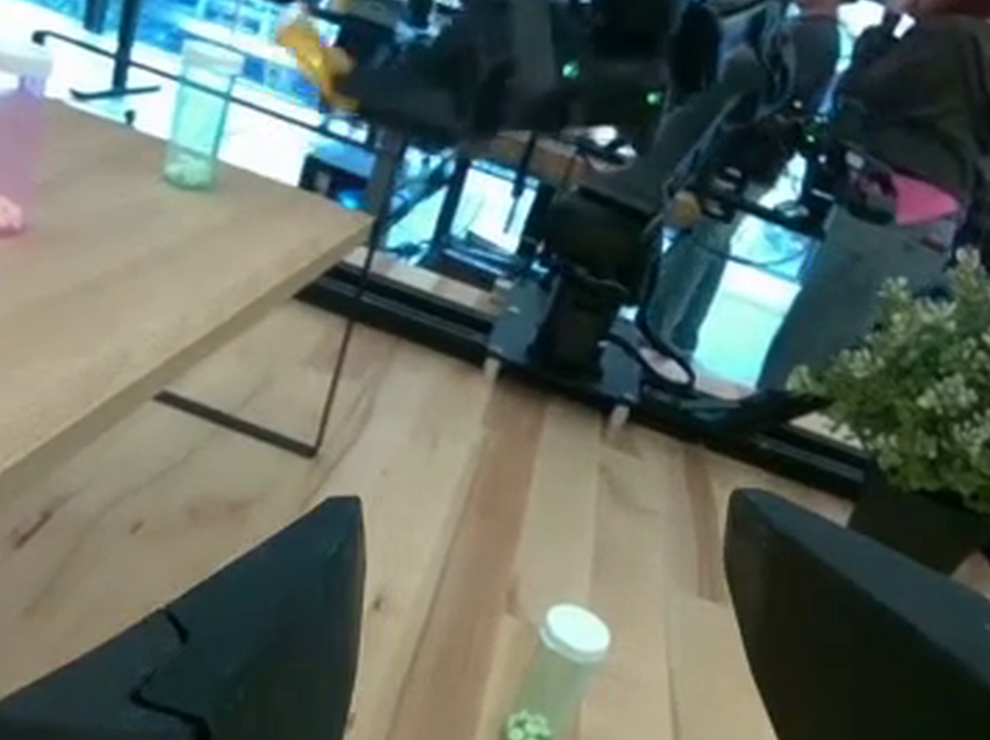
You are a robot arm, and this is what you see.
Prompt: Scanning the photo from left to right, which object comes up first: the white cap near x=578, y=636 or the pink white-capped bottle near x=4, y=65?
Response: the pink white-capped bottle

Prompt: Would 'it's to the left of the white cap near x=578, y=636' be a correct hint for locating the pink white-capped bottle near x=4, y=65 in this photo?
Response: yes

